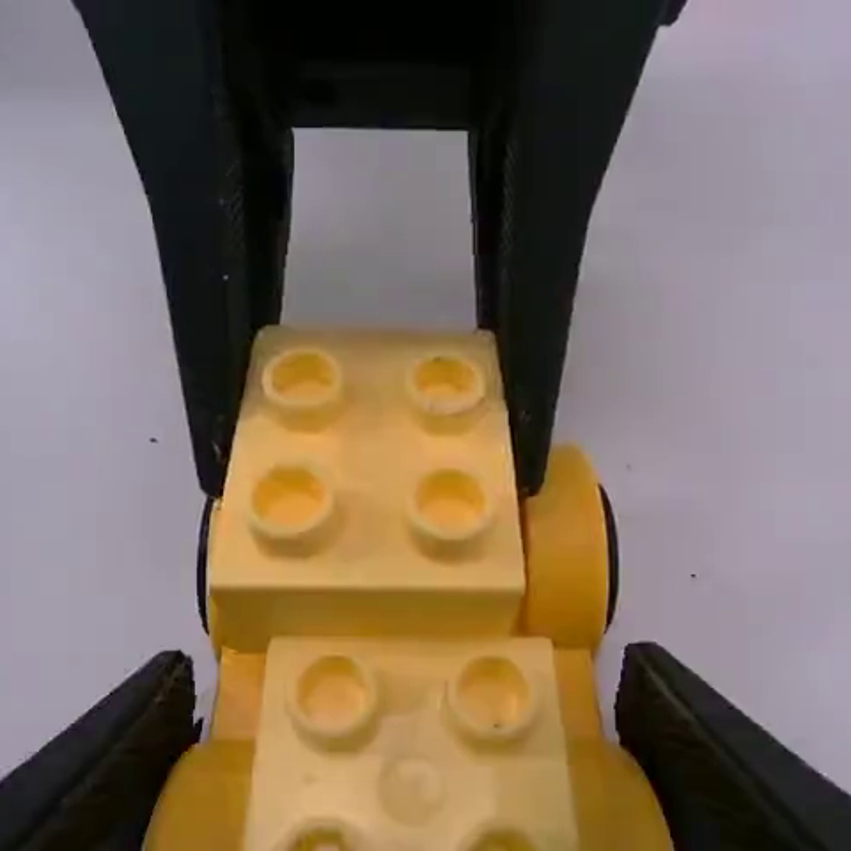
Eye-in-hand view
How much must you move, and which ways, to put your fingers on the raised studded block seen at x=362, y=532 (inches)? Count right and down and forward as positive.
[-0.2, -1.2, -0.3]
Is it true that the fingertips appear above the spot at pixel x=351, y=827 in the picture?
yes
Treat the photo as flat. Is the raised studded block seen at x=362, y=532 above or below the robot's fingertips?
above
